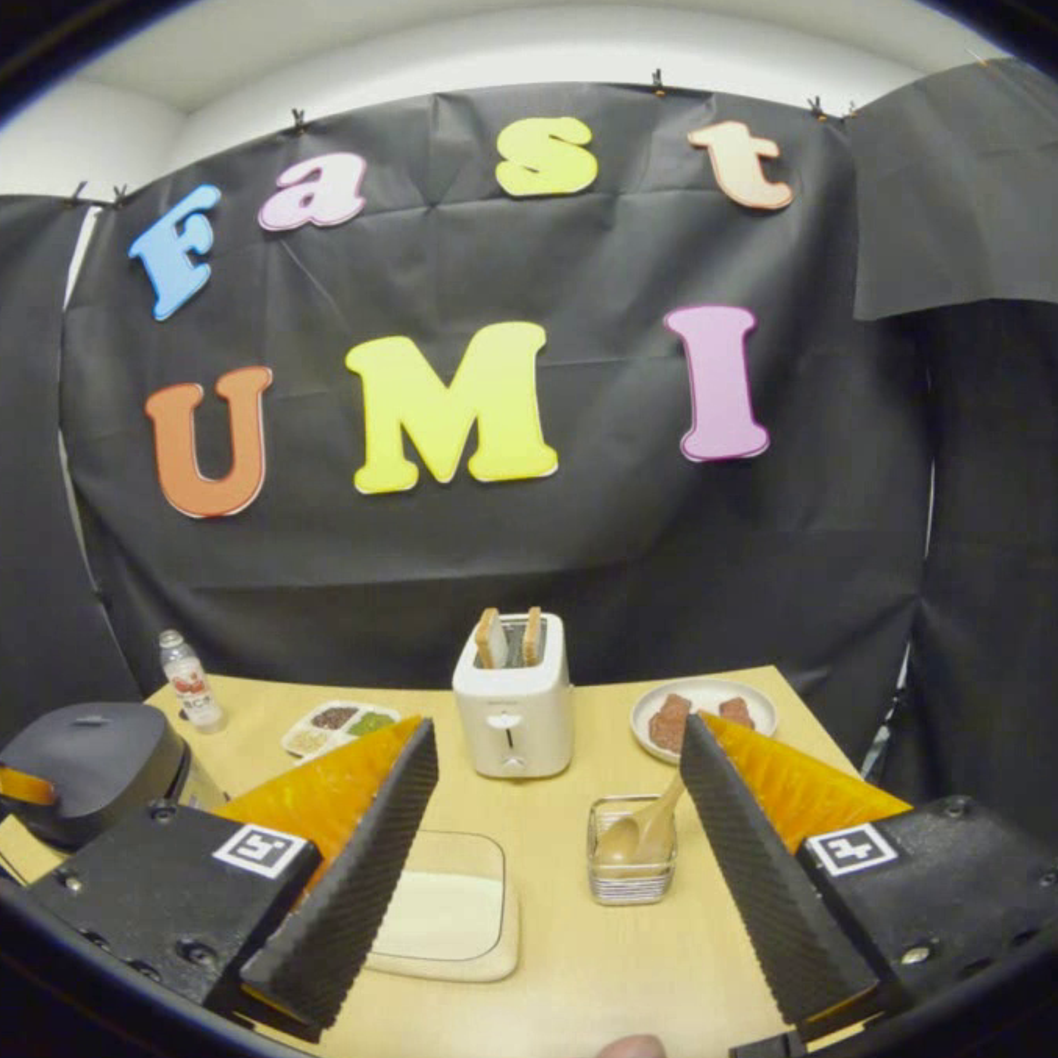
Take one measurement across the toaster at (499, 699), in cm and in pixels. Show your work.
Actual size: about 12.5 cm
Edges: (458, 704), (569, 693)
Apparent size = sqrt((569 - 458)^2 + (704 - 693)^2) = 112 px
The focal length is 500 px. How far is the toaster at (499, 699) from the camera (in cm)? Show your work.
Distance from the camera = focal length * actual size / apparent size = 500 * 12.5 / 112 = 55.8 cm
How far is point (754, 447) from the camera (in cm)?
85.1
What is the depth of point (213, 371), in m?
0.77
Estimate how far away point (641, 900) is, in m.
0.33
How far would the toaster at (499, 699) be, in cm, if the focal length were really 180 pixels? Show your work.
Distance from the camera = focal length * actual size / apparent size = 180 * 12.5 / 112 = 20.1 cm
